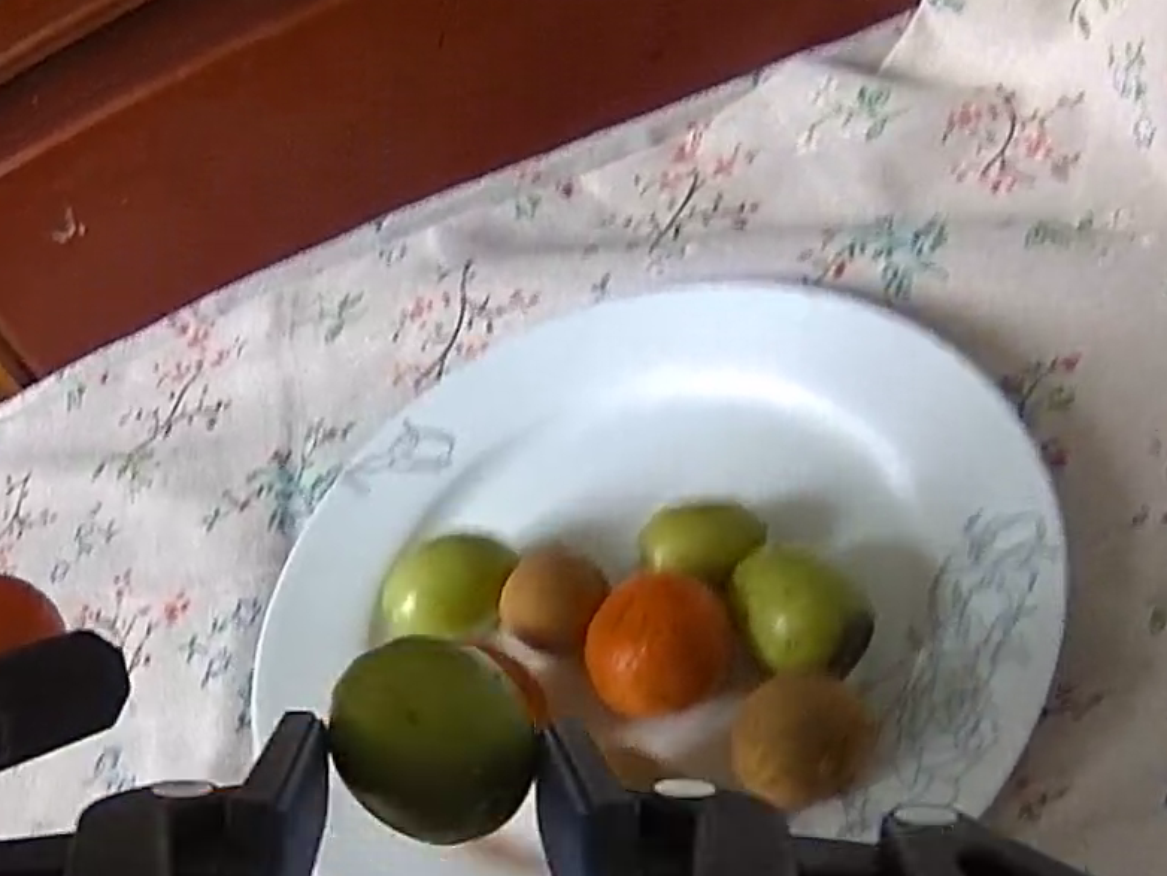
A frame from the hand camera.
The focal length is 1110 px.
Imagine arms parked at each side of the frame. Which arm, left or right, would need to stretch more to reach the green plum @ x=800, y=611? left
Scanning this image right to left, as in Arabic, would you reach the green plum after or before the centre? before
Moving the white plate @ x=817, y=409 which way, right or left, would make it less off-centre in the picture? left
